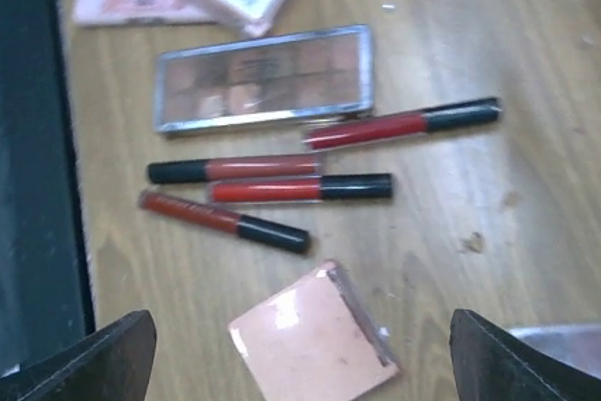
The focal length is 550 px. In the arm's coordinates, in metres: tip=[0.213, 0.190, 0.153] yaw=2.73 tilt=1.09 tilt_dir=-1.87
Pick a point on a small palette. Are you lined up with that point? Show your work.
Small palette: at (310, 344)
Where the gripper would land, going straight down: (364, 345)
Offset right in the image ~ -0.027 m
Offset up in the image ~ 0.001 m
Image right, in the arm's axes = (cos(yaw), sin(yaw)) = (cos(2.73), sin(2.73)) = (-0.916, 0.400)
Image up, in the arm's axes = (-sin(yaw), cos(yaw)) = (-0.400, -0.916)
Move = offset right * image right + offset up * image up = -0.027 * (-0.916, 0.400) + 0.001 * (-0.400, -0.916) = (0.024, -0.012) m
New position = tip + move = (0.213, 0.190) + (0.024, -0.012) = (0.237, 0.178) m
Distance to move = sqrt(0.024**2 + (-0.012)**2) = 0.027 m
Lined up (within 0.02 m)? 0.027 >= 0.02, so no
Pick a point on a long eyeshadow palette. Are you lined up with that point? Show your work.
Long eyeshadow palette: at (300, 76)
Where the gripper would land, going straight down: (364, 345)
Offset right in the image ~ -0.033 m
Offset up in the image ~ 0.149 m
Image right, in the arm's axes = (cos(yaw), sin(yaw)) = (cos(2.73), sin(2.73)) = (-0.916, 0.400)
Image up, in the arm's axes = (-sin(yaw), cos(yaw)) = (-0.400, -0.916)
Move = offset right * image right + offset up * image up = -0.033 * (-0.916, 0.400) + 0.149 * (-0.400, -0.916) = (-0.029, -0.150) m
New position = tip + move = (0.213, 0.190) + (-0.029, -0.150) = (0.184, 0.040) m
Distance to move = sqrt((-0.029)**2 + (-0.150)**2) = 0.153 m
Lined up (within 0.02 m)? 0.153 >= 0.02, so no
